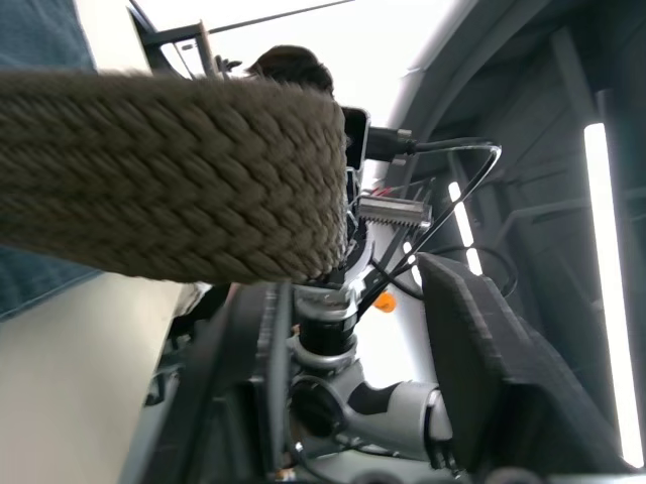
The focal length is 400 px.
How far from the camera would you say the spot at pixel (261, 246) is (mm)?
69

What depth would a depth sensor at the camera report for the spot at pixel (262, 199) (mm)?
68

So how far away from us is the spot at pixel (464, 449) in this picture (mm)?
71

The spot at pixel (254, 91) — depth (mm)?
67

